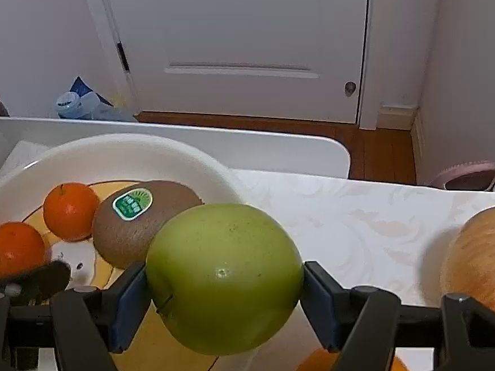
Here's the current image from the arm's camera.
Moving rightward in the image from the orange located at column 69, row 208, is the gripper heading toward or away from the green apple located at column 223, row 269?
toward
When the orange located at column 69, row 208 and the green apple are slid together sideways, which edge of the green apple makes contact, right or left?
left
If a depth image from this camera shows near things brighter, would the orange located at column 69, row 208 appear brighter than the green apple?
no
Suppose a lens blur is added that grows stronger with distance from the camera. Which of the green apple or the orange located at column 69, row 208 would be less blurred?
the green apple
